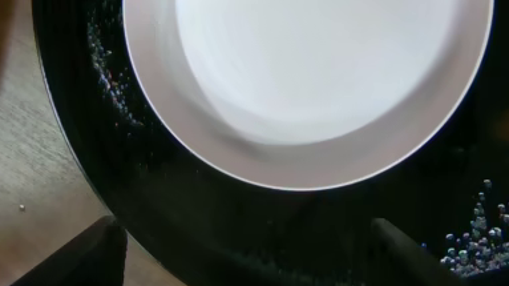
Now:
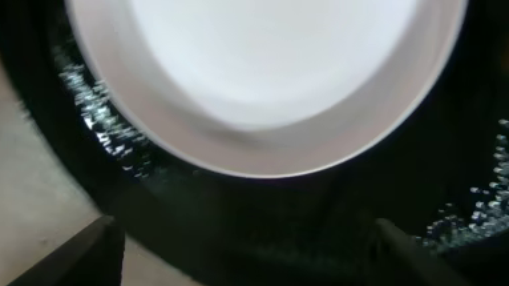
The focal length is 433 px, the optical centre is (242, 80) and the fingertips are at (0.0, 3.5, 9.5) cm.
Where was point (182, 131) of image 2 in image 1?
[196, 130]
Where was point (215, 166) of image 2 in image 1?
[221, 169]
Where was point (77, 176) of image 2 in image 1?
[80, 153]
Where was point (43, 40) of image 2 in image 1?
[81, 18]
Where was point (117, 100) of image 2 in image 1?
[141, 91]
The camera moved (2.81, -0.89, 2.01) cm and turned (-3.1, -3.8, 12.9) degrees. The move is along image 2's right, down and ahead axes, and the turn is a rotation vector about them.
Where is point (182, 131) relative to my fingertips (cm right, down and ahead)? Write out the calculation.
Match in image 1: (196, 130)
Lens distortion: small
Corrected for the turn = (196, 130) rotated by (3.1, 3.8, -12.9) degrees = (234, 112)
Parallax in x = 234 − 182 = 52 px
Pixels from centre = 234 − 242 = -8 px
Depth = (focal length × move right − pixels from centre × move ahead) / parallax = (433 × 2.81 − (-8) × 2.01) / 52 = (1216.73 − (-16.08)) / 52 = 1232.81 / 52 = 23.7 cm
Right of the camera = (x − centre x) × depth / focal length = (182 − 242) × 23.7 / 433 = -3.3 cm
Down from the camera = (y − centre y) × depth / focal length = (131 − 80) × 23.7 / 433 = 2.8 cm
From the fingertips = (right, down, depth) − fingertips = (-3.3, 2.8, 23.7) − (0.0, 3.5, 9.5) = (-3.3, -0.7, 14.2) cm
Between the fingers? no
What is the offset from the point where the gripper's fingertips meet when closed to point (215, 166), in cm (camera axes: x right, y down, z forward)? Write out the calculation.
Match in image 1: (221, 169)
Lens distortion: small
Corrected for the turn = (221, 169) rotated by (3.1, 3.8, -12.9) degrees = (267, 144)
Parallax in x = 267 − 215 = 52 px
Pixels from centre = 267 − 242 = 25 px
Depth = (focal length × move right − pixels from centre × move ahead) / parallax = (433 × 2.81 − 25 × 2.01) / 52 = (1216.73 − 50.25) / 52 = 1166.48 / 52 = 22.4 cm
Right of the camera = (x − centre x) × depth / focal length = (215 − 242) × 22.4 / 433 = -1.4 cm
Down from the camera = (y − centre y) × depth / focal length = (166 − 80) × 22.4 / 433 = 4.4 cm
From the fingertips = (right, down, depth) − fingertips = (-1.4, 4.4, 22.4) − (0.0, 3.5, 9.5) = (-1.4, 0.9, 12.9) cm
Between the fingers? no
